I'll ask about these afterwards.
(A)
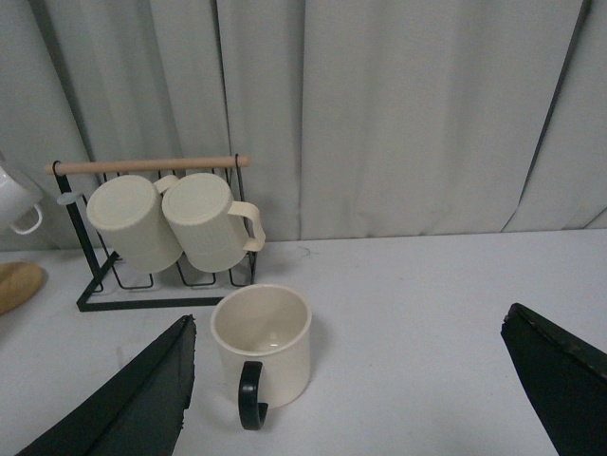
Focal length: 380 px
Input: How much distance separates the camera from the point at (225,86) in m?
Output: 0.468 m
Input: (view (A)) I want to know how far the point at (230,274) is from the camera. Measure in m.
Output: 0.502 m
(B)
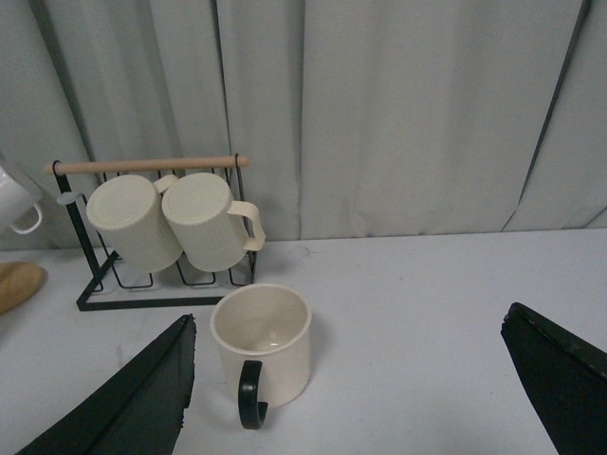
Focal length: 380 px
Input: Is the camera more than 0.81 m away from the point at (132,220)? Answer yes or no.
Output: no
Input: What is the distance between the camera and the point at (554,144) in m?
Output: 0.523 m
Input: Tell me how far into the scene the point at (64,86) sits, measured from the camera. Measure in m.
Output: 0.482 m
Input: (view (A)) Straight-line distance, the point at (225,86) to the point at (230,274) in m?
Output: 0.240 m
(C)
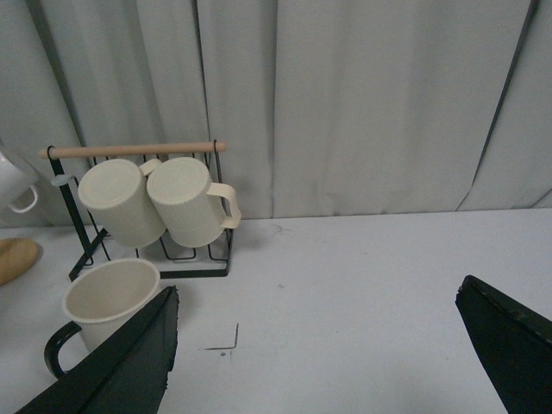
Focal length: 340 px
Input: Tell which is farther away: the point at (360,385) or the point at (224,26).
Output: the point at (224,26)
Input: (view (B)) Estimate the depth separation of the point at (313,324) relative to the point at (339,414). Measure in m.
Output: 0.103 m
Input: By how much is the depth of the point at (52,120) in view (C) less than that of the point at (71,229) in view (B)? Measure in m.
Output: 0.103 m
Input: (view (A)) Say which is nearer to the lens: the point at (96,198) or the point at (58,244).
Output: the point at (96,198)
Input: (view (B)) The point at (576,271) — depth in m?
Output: 0.539 m
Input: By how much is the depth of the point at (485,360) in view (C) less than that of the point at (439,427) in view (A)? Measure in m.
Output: 0.255 m
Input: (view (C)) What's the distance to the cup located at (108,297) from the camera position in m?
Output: 0.393 m
